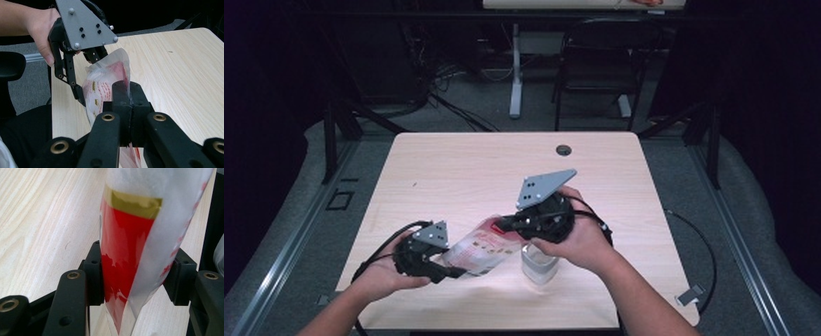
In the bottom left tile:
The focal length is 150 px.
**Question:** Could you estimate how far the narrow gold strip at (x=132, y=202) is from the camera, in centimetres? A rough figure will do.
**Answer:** 6

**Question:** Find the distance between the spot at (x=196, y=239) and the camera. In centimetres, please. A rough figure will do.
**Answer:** 21

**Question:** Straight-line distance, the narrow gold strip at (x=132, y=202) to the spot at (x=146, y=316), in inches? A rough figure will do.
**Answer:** 6

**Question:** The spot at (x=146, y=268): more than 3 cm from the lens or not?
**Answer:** Yes

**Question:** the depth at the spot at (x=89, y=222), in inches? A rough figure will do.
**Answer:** 9

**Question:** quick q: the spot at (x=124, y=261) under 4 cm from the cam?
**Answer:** No

